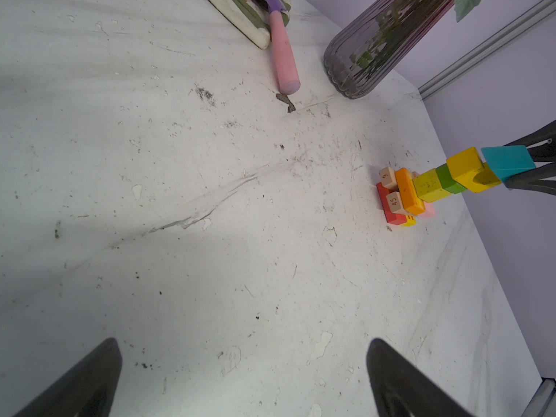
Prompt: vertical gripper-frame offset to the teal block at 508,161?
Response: 0.6 inches up

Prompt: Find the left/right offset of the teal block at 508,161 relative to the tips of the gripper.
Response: 11.4 inches to the right

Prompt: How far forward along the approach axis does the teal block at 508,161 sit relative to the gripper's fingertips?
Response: 7.8 inches

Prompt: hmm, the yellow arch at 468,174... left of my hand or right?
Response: right

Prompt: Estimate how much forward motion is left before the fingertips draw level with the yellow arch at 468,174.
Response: 8.3 inches

